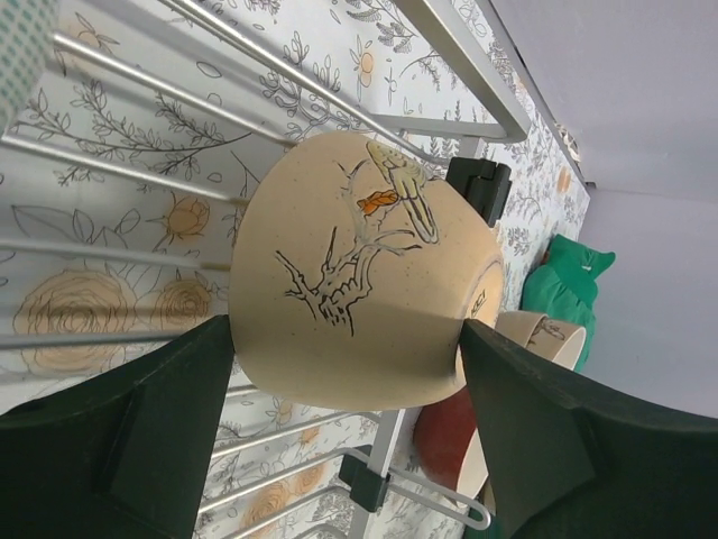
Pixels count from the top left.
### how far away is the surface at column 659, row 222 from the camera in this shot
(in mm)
Approx. 800 mm.

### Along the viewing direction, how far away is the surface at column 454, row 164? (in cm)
Approx. 21.8 cm.

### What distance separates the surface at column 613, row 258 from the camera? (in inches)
Approx. 25.7 in.

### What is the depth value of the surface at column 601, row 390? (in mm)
Approx. 86 mm.

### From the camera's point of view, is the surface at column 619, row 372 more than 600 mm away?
Yep.

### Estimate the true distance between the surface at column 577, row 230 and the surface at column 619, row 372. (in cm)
Approx. 27.8 cm.

